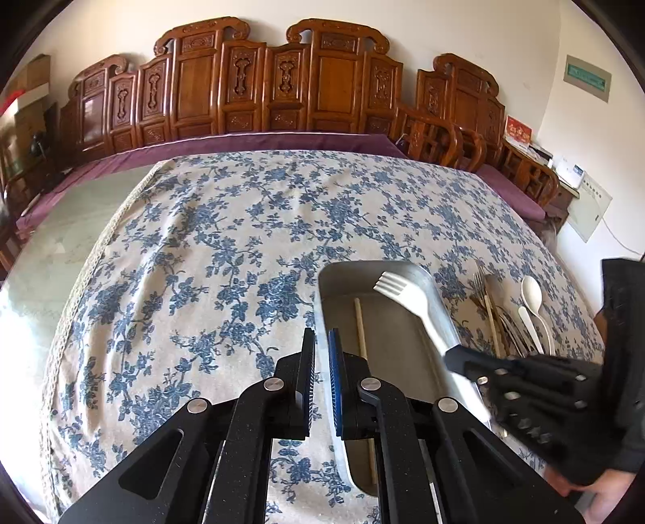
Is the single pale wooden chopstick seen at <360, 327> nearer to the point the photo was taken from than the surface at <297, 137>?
Yes.
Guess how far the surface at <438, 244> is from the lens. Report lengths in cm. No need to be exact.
38 centimetres.
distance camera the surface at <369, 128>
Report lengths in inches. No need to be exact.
44 inches.
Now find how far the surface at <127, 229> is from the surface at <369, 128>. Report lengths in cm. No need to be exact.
120 centimetres.
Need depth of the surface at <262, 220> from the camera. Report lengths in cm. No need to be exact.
37 centimetres.
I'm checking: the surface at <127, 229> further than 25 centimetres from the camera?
Yes.
